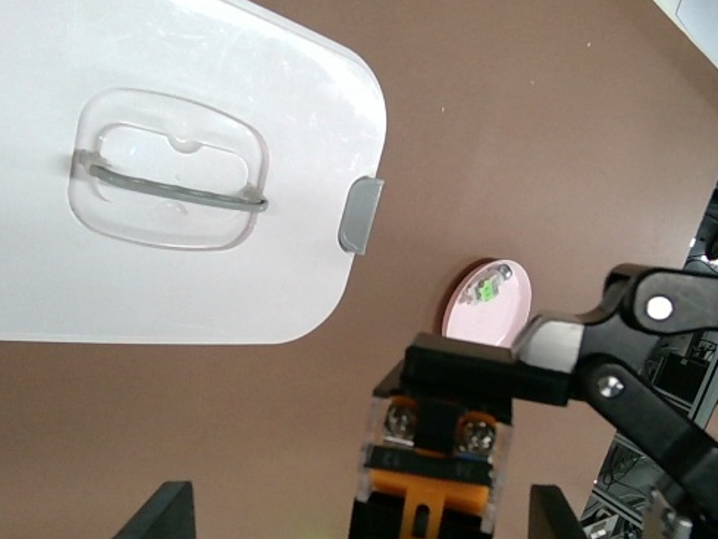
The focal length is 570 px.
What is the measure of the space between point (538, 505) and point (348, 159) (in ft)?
1.143

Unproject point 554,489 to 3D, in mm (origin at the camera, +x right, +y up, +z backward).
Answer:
(49, -55, -136)

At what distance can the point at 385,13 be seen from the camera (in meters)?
0.604

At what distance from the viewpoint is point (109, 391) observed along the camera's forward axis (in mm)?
555

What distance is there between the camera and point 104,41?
333mm

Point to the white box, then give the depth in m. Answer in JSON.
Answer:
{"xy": [144, 163], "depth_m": 0.364}

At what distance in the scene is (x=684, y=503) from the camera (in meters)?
0.197

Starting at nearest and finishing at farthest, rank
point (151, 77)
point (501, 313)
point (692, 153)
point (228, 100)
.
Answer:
point (151, 77)
point (228, 100)
point (501, 313)
point (692, 153)

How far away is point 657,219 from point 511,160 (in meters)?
0.479

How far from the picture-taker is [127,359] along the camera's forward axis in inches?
21.90

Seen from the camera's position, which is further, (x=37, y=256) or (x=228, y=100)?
(x=228, y=100)

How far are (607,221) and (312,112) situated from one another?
0.730 meters

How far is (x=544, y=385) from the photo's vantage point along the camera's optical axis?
21.6 cm

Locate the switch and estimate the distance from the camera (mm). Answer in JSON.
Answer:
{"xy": [429, 491], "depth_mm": 204}

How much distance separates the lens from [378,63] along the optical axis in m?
0.617

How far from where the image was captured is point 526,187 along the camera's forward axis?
0.820 m

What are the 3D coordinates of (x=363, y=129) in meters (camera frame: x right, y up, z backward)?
(0.004, 0.108, -0.447)

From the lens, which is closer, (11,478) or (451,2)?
(11,478)

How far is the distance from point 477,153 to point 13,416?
58.6cm
